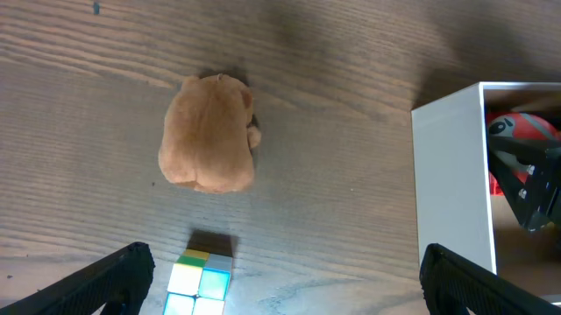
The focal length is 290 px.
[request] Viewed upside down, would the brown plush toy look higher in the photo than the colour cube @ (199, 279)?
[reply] no
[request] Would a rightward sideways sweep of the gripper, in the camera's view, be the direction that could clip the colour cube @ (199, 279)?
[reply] no
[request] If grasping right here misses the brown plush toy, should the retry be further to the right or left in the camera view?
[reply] left
